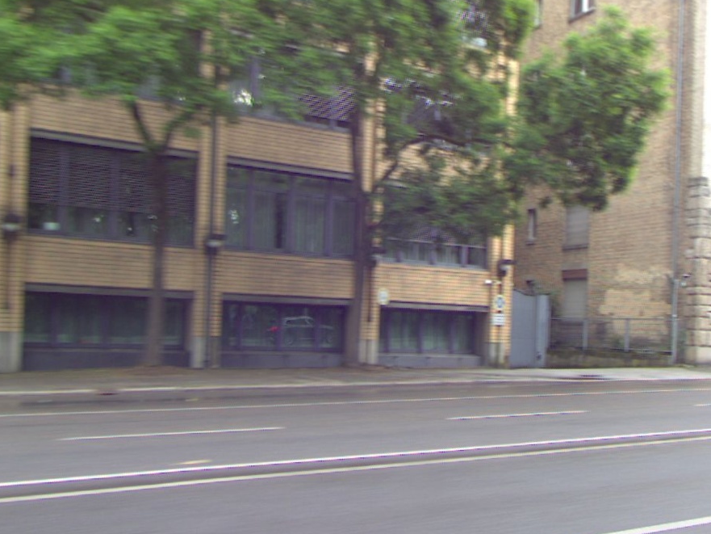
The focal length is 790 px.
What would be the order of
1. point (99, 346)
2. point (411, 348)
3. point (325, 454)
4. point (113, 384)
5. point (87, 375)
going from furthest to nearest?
point (411, 348)
point (99, 346)
point (87, 375)
point (113, 384)
point (325, 454)

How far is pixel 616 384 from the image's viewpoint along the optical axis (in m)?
19.0

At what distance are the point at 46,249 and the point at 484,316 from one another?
16265 millimetres

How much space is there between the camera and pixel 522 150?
783 inches

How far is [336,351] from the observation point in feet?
91.5

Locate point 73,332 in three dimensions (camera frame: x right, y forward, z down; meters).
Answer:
(-8.68, 24.32, 1.94)

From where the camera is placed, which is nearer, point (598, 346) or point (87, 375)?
point (87, 375)

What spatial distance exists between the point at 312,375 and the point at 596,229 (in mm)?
19722

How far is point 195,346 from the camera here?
2494 centimetres

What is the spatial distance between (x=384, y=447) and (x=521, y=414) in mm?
4478

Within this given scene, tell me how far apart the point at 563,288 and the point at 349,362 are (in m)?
16.8

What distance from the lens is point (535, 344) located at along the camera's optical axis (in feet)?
116

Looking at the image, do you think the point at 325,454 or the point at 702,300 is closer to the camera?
the point at 325,454

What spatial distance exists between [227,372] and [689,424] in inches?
438

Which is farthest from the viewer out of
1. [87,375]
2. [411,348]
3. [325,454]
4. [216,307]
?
[411,348]

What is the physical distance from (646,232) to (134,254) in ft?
65.6

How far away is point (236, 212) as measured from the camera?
26.7 meters

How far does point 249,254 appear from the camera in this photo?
85.8 feet

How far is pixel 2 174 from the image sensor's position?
2254cm

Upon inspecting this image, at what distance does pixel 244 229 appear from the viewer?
86.6ft

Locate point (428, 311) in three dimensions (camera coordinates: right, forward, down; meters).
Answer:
(2.86, 31.02, 1.69)

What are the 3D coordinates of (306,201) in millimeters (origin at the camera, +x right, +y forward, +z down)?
(-1697, 27722, -2155)

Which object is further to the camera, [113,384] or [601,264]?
[601,264]
